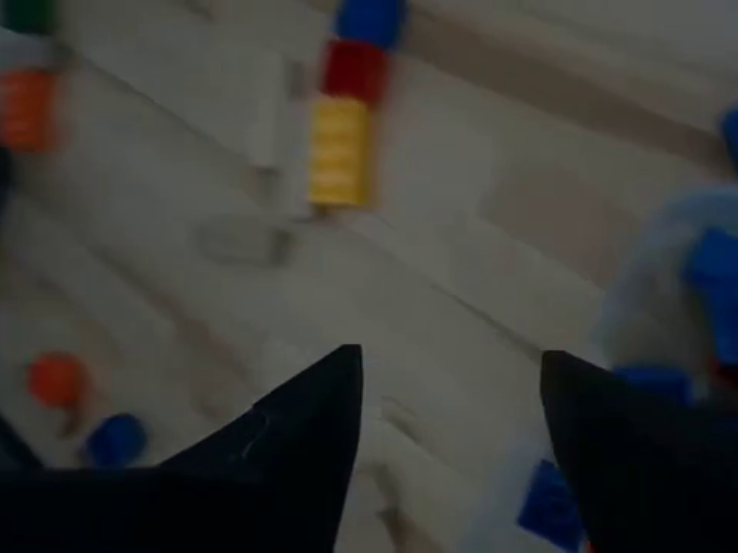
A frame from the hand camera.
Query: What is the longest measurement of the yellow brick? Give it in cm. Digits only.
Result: 6
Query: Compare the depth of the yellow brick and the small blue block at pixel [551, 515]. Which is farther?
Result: yellow brick
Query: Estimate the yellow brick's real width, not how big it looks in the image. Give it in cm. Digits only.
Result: 4
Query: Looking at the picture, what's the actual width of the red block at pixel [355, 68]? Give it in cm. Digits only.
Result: 4
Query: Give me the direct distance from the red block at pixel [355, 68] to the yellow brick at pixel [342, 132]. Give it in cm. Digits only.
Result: 4
